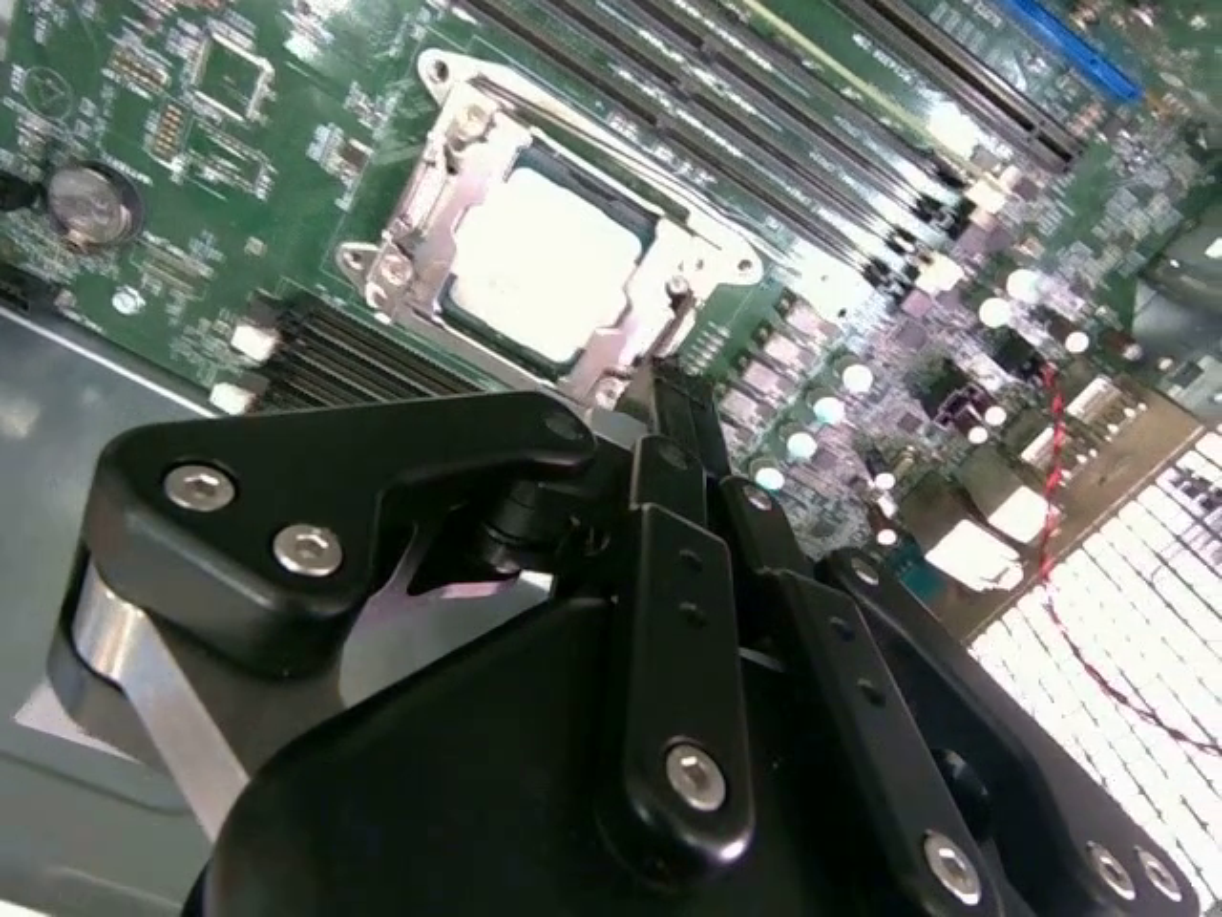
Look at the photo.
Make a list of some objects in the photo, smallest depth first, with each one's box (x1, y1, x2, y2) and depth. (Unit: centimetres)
1. red wire: [1039, 365, 1222, 757]; 17.0 cm
2. green motherboard: [0, 0, 1222, 550]; 20.1 cm

